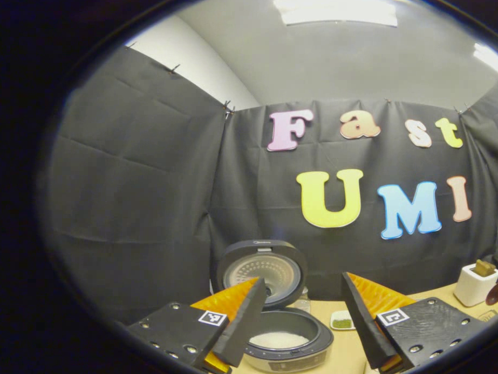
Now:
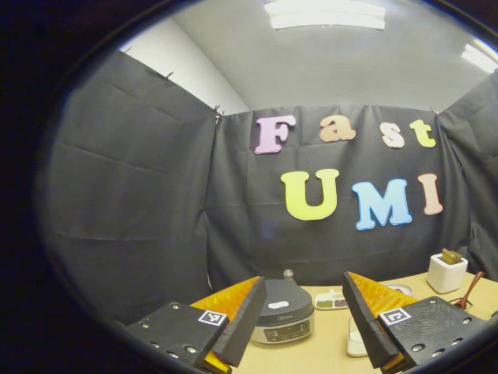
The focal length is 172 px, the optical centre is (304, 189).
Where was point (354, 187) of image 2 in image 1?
[380, 190]
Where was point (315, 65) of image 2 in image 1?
[331, 63]
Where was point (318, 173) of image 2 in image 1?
[339, 173]
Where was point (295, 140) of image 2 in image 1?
[312, 136]
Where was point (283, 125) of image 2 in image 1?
[299, 120]
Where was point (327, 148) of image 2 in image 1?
[349, 146]
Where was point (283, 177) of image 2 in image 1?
[299, 178]
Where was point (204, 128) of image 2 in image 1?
[212, 124]
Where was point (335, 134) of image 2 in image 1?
[357, 130]
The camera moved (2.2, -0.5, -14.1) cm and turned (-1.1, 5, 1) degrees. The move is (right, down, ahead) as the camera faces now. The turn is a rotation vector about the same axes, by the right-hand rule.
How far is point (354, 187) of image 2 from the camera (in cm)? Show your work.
Match in image 1: (380, 190)
Lens distortion: too large to triangulate
Depth ≈ 106.8 cm
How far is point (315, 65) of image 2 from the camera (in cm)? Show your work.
Match in image 1: (331, 63)
Lens distortion: too large to triangulate
Depth ≈ 202.1 cm
